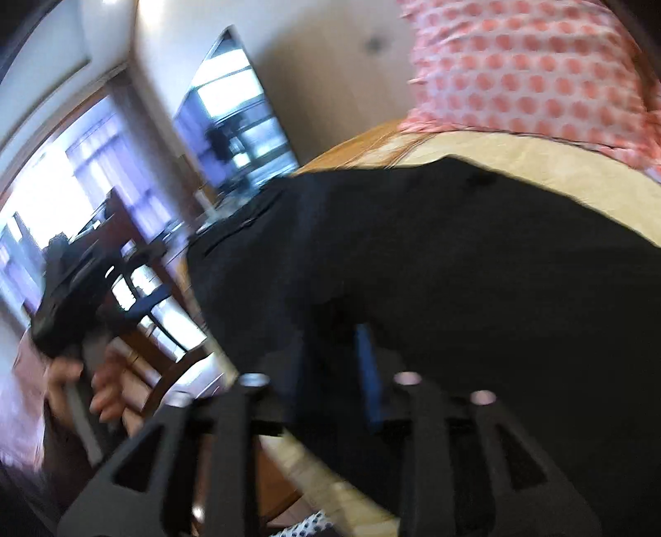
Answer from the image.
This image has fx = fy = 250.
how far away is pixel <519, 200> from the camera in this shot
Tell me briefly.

Estimated at 0.147m.

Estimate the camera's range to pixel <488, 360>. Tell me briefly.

0.095m.

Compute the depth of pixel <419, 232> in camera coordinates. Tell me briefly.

Estimated at 0.169m.

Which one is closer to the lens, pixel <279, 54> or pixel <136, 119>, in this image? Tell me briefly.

Pixel <279, 54> is closest.

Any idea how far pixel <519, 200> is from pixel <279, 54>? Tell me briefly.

Roughly 0.888m.

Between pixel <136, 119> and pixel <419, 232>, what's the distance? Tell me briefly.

Best guess: 3.755m.

